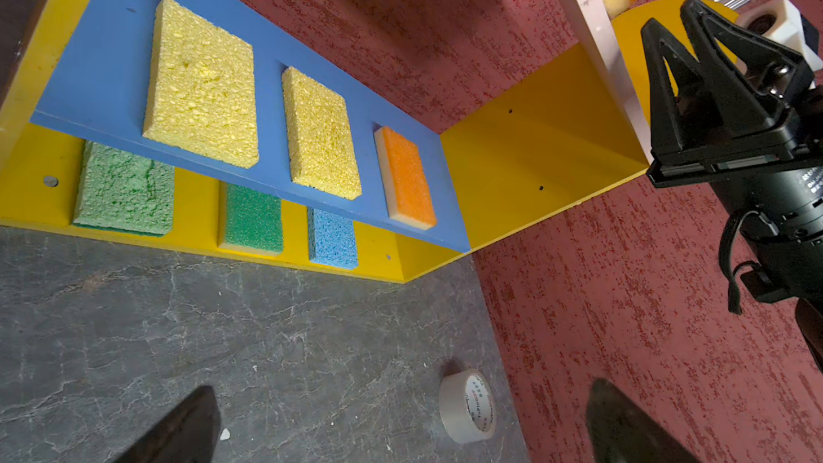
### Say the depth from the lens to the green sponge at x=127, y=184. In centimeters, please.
34.2 centimeters

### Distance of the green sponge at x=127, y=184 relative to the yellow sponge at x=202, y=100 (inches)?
5.1 inches

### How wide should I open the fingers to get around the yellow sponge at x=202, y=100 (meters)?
0.078 meters

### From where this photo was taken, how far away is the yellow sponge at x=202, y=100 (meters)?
0.283 meters

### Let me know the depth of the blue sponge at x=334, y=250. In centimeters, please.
51.5 centimeters

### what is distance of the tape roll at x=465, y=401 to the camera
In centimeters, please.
56.5 centimeters

